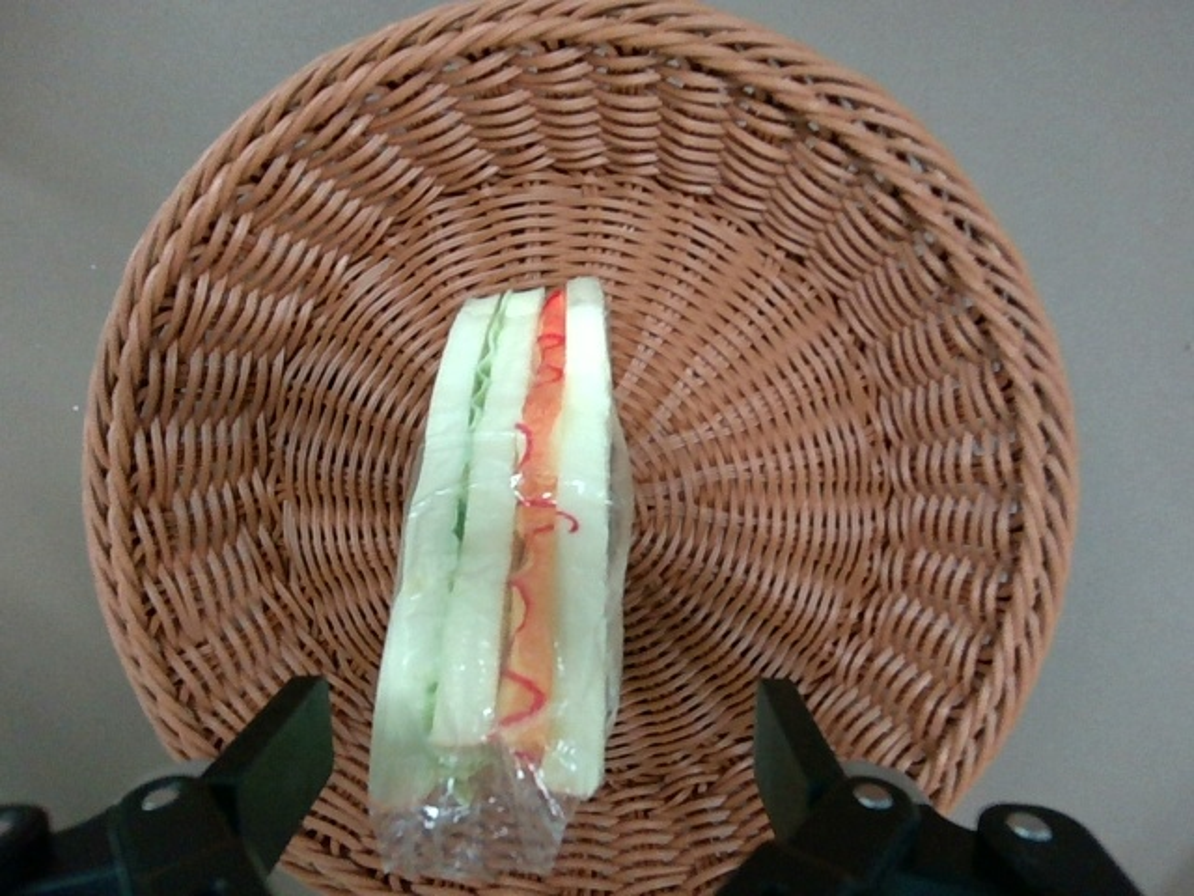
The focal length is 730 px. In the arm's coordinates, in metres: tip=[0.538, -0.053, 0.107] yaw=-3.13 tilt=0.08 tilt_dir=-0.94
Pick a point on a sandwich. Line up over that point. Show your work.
Sandwich: at (499, 600)
Spot straight below the gripper: (548, 689)
Offset right in the image ≈ -0.010 m
Offset up in the image ≈ 0.021 m
Image right, in the arm's axes = (cos(yaw), sin(yaw)) = (cos(-3.13), sin(-3.13)) = (-1.000, -0.012)
Image up, in the arm's axes = (-sin(yaw), cos(yaw)) = (0.012, -1.000)
Move = offset right × image right + offset up × image up = -0.010 × (-1.000, -0.012) + 0.021 × (0.012, -1.000) = (0.010, -0.021) m
Goal = tip + move = (0.538, -0.053) + (0.010, -0.021) = (0.548, -0.074) m
Length of the move = √(0.010² + (-0.021)²) = 0.023 m
Lined up already (within 0.02 m)? 0.023 ≥ 0.02, so no
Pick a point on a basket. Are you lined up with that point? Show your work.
Basket: at (879, 338)
Spot straight below the gripper: (548, 689)
Offset right in the image ≈ 0.101 m
Offset up in the image ≈ 0.082 m
Image right, in the arm's axes = (cos(yaw), sin(yaw)) = (cos(-3.13), sin(-3.13)) = (-1.000, -0.012)
Image up, in the arm's axes = (-sin(yaw), cos(yaw)) = (0.012, -1.000)
Move = offset right × image right + offset up × image up = 0.101 × (-1.000, -0.012) + 0.082 × (0.012, -1.000) = (-0.100, -0.083) m
Goal = tip + move = (0.538, -0.053) + (-0.100, -0.083) = (0.438, -0.136) m
Length of the move = √((-0.100)² + (-0.083)²) = 0.130 m
Lined up (within 0.02 m)? 0.130 ≥ 0.02, so no
